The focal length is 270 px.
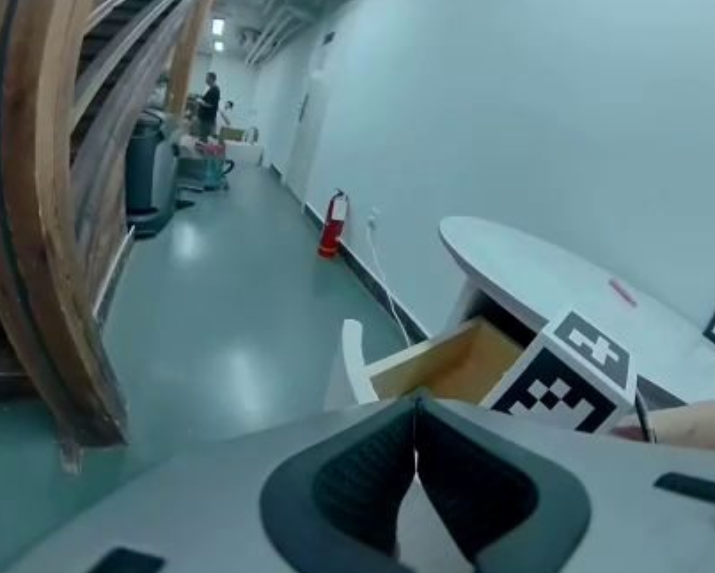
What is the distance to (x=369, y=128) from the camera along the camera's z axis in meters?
1.647

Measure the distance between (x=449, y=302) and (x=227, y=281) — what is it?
1.181m

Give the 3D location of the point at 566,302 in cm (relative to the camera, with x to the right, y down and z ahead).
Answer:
(25.5, 2.4, 26.8)

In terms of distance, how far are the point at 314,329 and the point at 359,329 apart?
1.109 metres

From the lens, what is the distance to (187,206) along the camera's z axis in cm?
215.7

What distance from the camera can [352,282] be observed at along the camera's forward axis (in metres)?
1.770

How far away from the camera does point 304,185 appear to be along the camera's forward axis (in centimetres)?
276.0

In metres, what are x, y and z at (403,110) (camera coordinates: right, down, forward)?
(0.230, -1.004, 1.337)

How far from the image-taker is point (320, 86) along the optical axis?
8.107ft

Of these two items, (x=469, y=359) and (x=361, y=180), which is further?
(x=361, y=180)

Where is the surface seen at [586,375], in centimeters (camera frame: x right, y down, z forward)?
(11.2, 4.8, 10.2)

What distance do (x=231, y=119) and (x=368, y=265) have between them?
17.894 feet

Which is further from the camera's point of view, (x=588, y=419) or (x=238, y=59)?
(x=238, y=59)

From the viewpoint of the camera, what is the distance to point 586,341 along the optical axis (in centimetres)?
11.9

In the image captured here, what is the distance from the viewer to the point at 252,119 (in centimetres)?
525.4

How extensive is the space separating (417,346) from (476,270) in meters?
0.130

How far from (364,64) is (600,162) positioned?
1.902m

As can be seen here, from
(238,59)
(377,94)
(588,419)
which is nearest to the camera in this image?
(588,419)

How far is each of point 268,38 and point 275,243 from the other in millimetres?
4845

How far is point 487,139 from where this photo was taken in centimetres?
90.3

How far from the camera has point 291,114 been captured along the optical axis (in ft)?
10.872

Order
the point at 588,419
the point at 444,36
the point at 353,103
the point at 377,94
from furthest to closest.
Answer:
the point at 353,103, the point at 377,94, the point at 444,36, the point at 588,419

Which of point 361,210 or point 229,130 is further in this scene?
point 229,130
